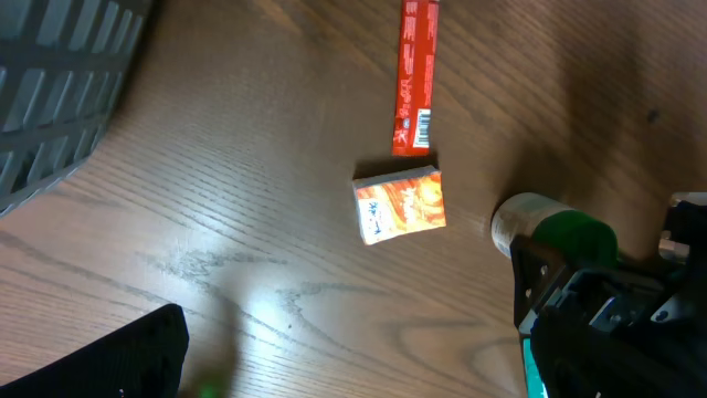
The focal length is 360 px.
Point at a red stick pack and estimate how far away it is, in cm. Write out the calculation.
Location: (405, 108)
Endpoints: (398, 76), (432, 79)
Size in pixels = √((432 − 398)² + (79 − 76)²) = 34 px
Physical size ≈ 2.8 cm
Depth = focal length × physical size / size in pixels = 360 × 2.8 / 34 = 29.6 cm
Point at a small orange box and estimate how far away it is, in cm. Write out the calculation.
Location: (399, 198)
Endpoints: (358, 213), (442, 197)
Size in pixels = √((442 − 358)² + (213 − 197)²) = 86 px
Physical size ≈ 7.2 cm
Depth = focal length × physical size / size in pixels = 360 × 7.2 / 86 = 30.1 cm
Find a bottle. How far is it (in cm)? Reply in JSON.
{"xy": [531, 216], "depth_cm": 30.9}
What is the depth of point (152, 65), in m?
0.266
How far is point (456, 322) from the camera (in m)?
0.379
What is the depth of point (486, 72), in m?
0.312
